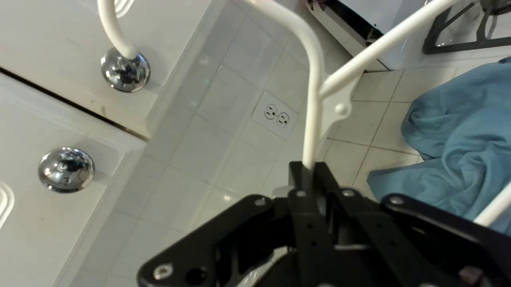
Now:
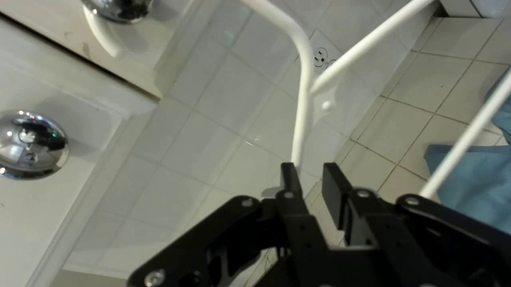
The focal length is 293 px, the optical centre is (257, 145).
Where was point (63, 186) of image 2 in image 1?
[84, 203]
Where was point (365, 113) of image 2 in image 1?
[318, 154]
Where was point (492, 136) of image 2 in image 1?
[412, 157]
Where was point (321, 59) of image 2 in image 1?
[273, 113]
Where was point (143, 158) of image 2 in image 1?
[125, 212]
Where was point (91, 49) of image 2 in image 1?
[106, 110]
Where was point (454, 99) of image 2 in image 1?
[382, 133]
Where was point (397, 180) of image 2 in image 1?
hidden
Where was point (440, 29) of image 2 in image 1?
[363, 82]
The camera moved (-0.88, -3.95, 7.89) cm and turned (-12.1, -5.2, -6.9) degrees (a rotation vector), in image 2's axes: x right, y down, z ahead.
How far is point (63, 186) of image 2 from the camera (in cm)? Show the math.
Same point in image 1: (84, 203)
Lens distortion: small
Without the rotation = (84, 203) rotated by (12.1, 5.2, 6.9) degrees = (118, 121)
Parallax in y = 121 - 186 = -65 px
Pixels from centre = 121 - 145 = -24 px
Depth = (focal length * move down - pixels from centre * move ahead) / parallax = (293 * (-3.95) - (-24) * 7.89) / (-65) = (-1157.35 - (-189.36)) / (-65) = -967.99 / (-65) = 14.9 cm
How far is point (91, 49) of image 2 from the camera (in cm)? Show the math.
Same point in image 1: (106, 110)
Lens distortion: small
Without the rotation = (106, 110) rotated by (12.1, 5.2, 6.9) degrees = (140, 31)
Parallax in x = 140 - 91 = 49 px
Pixels from centre = 140 - 257 = -117 px
Depth = (focal length * move right - pixels from centre * move ahead) / parallax = (293 * (-0.88) - (-117) * 7.89) / 49 = (-257.84 - (-923.13)) / 49 = 665.29 / 49 = 13.6 cm
